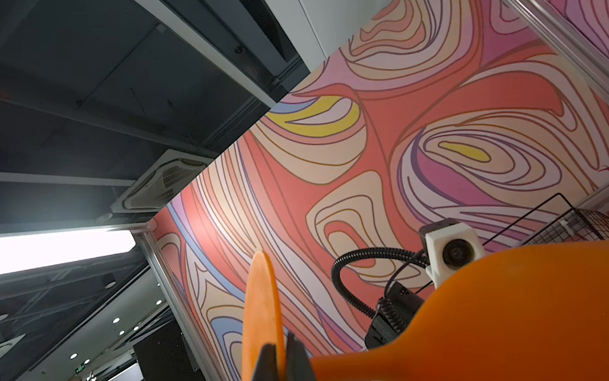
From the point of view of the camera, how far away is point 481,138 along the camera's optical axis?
73.5cm

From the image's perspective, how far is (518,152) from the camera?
0.72m

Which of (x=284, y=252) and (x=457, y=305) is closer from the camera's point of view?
(x=457, y=305)

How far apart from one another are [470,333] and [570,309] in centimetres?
3.1

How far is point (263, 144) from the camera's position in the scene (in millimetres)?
845

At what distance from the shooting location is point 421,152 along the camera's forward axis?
2.496ft

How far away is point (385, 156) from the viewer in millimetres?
778

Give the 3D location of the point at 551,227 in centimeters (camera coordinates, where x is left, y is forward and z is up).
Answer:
(-46.5, 68.6, -6.2)

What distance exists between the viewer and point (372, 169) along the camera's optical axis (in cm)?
78.4

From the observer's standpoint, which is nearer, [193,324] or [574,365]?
[574,365]

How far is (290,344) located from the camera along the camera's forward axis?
3.61 inches

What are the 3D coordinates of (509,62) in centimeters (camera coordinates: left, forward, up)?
(-42.5, 72.7, 25.3)

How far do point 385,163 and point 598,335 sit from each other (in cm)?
67.8

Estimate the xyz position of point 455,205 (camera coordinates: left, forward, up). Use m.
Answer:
(-0.315, 0.742, -0.028)

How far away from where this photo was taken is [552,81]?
27.94 inches

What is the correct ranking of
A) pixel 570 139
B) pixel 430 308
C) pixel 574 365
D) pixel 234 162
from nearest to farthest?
pixel 574 365 → pixel 430 308 → pixel 570 139 → pixel 234 162

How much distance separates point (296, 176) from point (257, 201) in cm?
11.6

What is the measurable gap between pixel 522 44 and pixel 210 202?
2.568ft

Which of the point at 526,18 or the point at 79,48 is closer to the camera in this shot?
the point at 526,18

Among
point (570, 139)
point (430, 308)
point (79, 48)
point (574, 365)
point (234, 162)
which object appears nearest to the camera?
point (574, 365)

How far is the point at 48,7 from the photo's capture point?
6.572 ft

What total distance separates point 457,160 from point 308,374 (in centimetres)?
74.4

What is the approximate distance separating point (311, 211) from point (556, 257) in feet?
2.25
